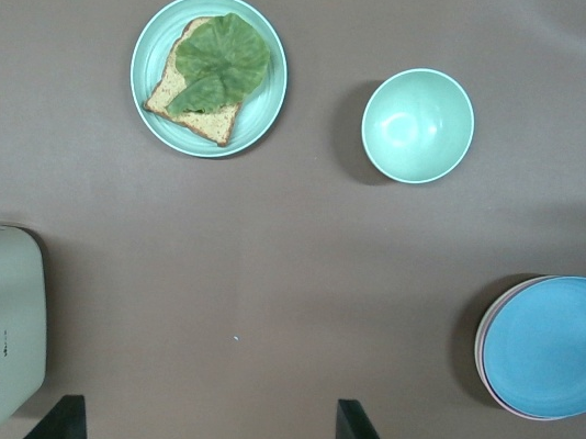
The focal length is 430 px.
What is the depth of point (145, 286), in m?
0.602
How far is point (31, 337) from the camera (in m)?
0.553
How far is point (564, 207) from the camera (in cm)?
57.2
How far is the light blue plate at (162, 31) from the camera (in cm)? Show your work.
True size ≈ 19.9 cm
Edges: (131, 75), (286, 75)
Size in pixels = 286 − 131 = 155 px
Distance from the camera = focal length × true size ÷ size in pixels = 430 × 19.9 ÷ 155 = 55.2 cm
